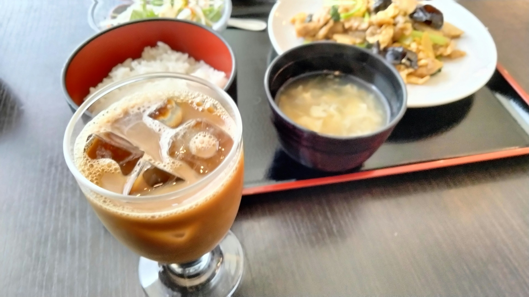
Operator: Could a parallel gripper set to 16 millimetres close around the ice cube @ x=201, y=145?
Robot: no
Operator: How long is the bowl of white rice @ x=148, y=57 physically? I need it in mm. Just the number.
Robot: 117
